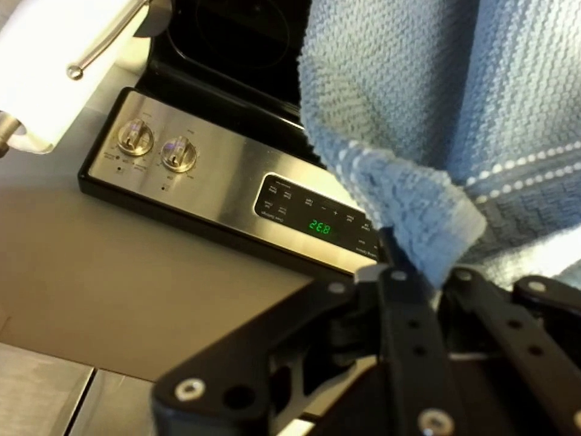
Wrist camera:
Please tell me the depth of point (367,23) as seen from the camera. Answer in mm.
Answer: 179 mm.
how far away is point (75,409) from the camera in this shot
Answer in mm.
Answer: 282 mm.
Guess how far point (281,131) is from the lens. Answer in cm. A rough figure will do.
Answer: 84 cm.
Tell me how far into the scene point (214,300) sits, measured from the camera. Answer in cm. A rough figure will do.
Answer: 71 cm.
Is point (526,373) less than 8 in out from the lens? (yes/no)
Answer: Yes.
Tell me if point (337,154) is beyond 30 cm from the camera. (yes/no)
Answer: No.
